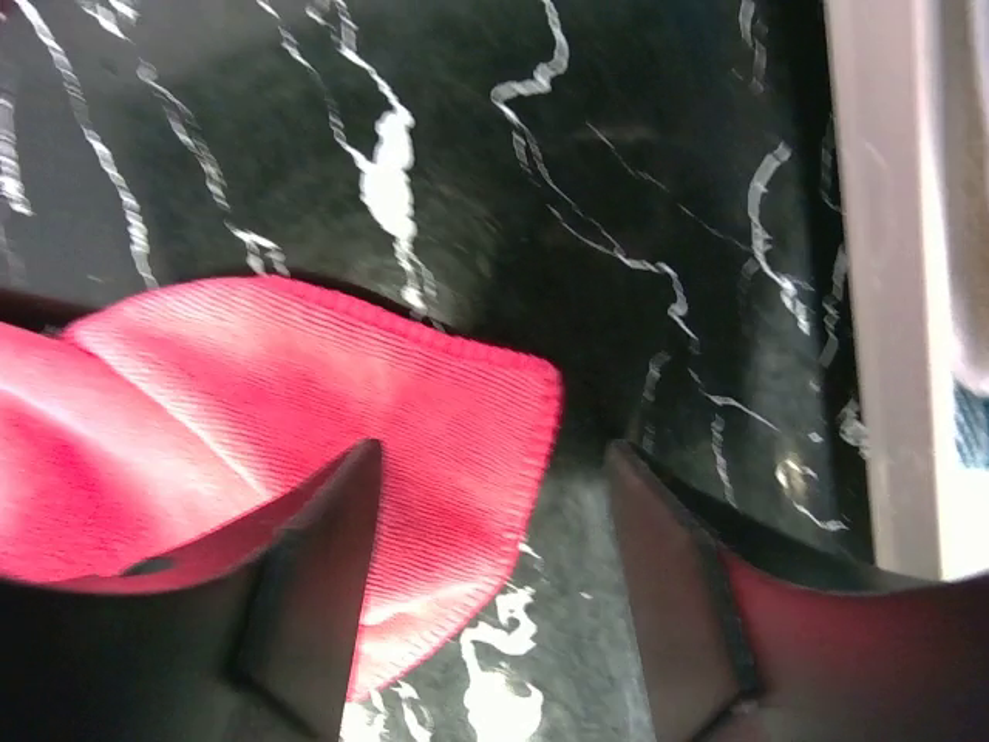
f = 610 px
To be in line with the towel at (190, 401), the fingertips should slide 3 in left.
Seen from the camera, the towel lies at a depth of 6 in.
